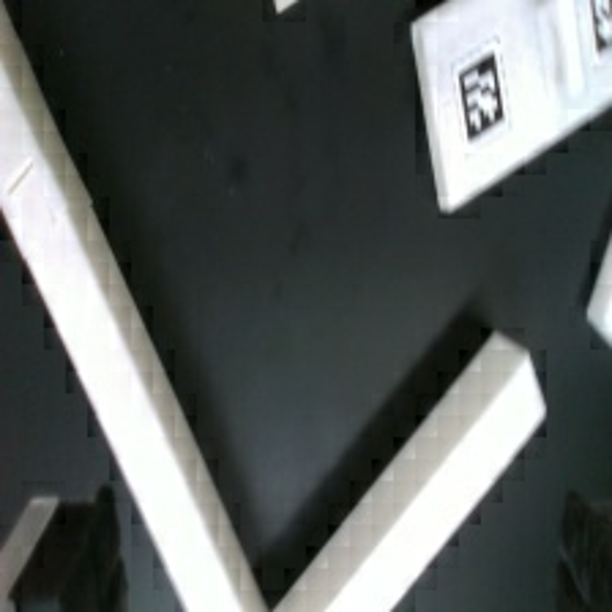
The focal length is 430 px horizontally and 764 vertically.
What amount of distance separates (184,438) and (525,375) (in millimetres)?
166

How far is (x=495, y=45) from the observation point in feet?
0.702

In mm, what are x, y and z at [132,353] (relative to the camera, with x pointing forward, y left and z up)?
(187, 77, -13)

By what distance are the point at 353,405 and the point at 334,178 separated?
69 millimetres

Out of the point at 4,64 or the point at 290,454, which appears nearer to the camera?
the point at 4,64

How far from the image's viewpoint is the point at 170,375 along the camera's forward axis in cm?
21.8

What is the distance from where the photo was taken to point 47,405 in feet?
0.690

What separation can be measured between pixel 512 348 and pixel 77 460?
219mm

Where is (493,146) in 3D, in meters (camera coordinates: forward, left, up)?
(0.217, -0.092, 0.044)

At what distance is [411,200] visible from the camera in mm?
227

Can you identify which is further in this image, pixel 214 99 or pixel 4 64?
pixel 214 99

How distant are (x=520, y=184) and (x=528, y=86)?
3.1 centimetres

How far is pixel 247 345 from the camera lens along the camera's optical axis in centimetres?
22.2

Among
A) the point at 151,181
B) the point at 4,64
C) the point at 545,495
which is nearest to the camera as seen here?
the point at 4,64

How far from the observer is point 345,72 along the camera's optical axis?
8.55 inches

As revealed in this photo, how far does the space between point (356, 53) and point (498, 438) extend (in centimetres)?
12.8

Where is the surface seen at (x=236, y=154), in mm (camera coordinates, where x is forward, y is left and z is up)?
(213, 37, 41)

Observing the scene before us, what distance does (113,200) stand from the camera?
0.207 m

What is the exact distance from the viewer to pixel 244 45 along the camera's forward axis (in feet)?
0.687

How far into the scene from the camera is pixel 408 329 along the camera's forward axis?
0.763 ft

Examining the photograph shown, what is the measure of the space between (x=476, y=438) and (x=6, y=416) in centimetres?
22.7

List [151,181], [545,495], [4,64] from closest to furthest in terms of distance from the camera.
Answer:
[4,64]
[151,181]
[545,495]
